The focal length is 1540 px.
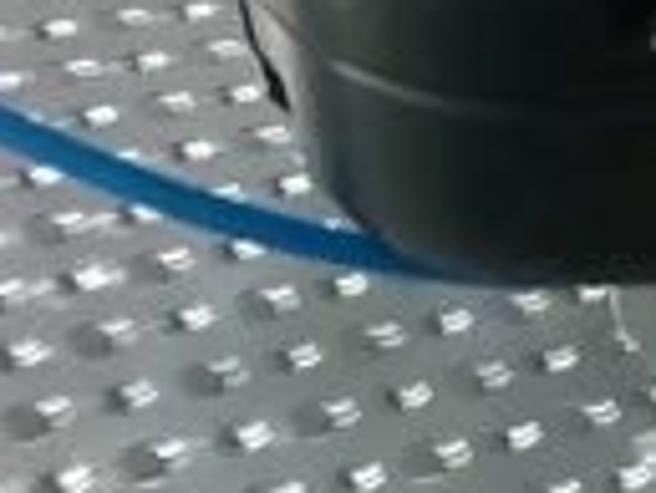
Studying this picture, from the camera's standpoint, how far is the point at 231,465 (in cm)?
25.1

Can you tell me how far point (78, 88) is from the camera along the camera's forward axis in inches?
12.52

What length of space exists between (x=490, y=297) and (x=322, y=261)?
3.1 centimetres

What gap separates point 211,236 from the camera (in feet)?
0.948

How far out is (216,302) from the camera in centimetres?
27.7

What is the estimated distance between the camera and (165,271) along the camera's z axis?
0.285 metres

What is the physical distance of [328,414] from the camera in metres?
0.261

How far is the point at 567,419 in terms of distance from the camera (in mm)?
261

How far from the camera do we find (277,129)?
313 millimetres

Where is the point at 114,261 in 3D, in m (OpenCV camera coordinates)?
(-0.037, 0.003, 0.283)

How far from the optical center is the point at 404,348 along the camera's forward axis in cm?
27.1

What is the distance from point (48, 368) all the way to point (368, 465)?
55 mm

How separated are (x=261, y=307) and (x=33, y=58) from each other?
0.079 metres

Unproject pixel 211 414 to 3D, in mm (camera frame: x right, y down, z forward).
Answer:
(-19, 28, 258)

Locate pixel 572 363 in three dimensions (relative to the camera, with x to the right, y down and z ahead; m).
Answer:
(0.043, 0.020, 0.270)

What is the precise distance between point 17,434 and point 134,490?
2.2 cm
